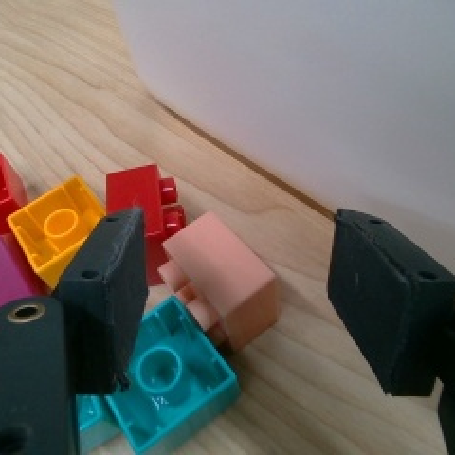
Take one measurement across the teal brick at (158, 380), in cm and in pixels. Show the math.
Real size ≈ 3.2 cm
Opposite edges: (115, 414), (211, 341)
Size in pixels = sqrt((211 - 115)^2 + (414 - 341)^2) = 121 px
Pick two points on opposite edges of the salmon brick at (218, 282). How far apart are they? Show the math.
Real size ≈ 2.4 cm
Opposite edges: (189, 306), (253, 255)
Size in pixels = sqrt((253 - 189)^2 + (306 - 255)^2) = 82 px
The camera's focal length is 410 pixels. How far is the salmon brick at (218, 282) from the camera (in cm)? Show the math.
Distance from the camera = focal length * real size / size in pixels = 410 * 2.4 / 82 = 12.0 cm
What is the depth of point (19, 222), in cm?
15.4
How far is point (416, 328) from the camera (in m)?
0.07
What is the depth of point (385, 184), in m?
0.12
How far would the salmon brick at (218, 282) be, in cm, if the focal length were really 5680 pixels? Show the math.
Distance from the camera = focal length * real size / size in pixels = 5680 * 2.4 / 82 = 166.2 cm
